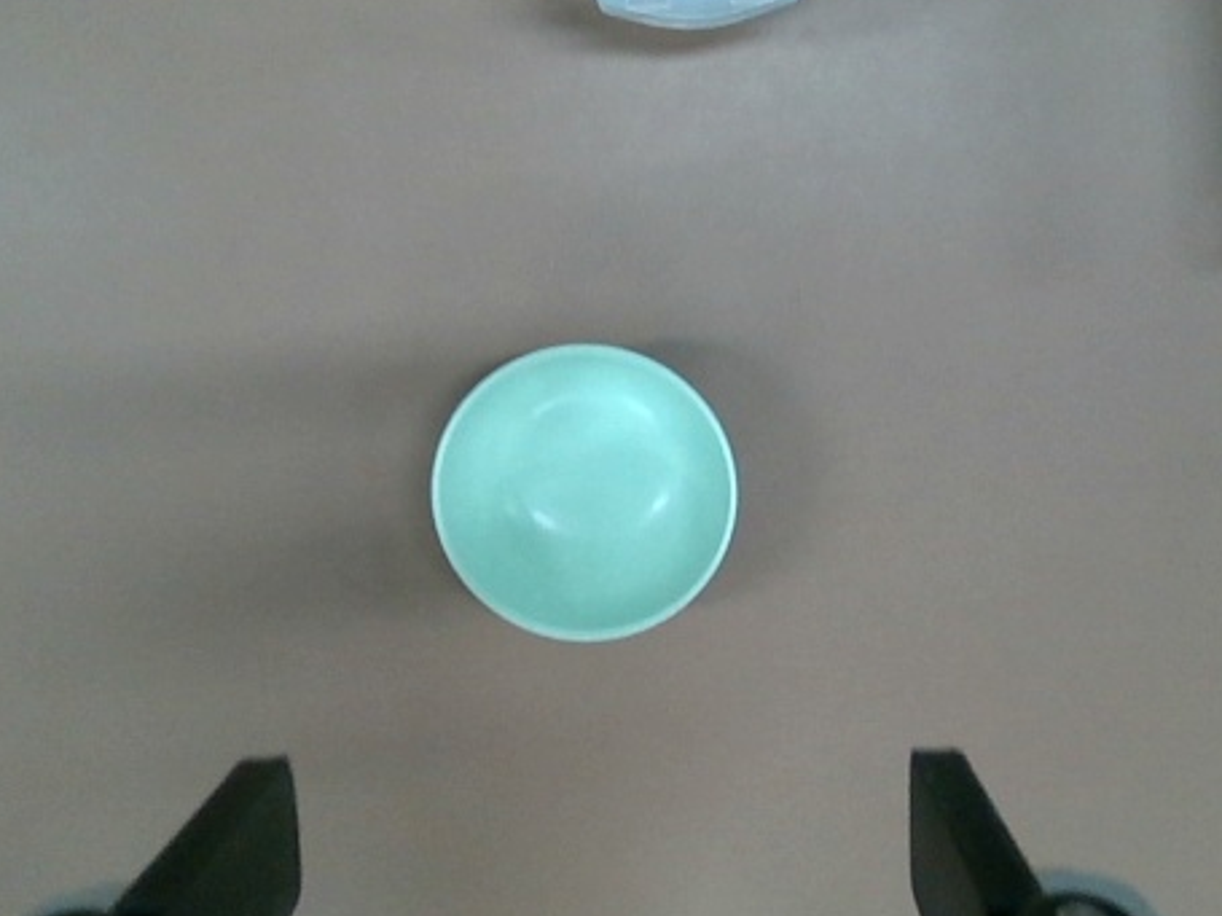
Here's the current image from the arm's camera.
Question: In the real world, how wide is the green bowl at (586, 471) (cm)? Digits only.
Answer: 14.0

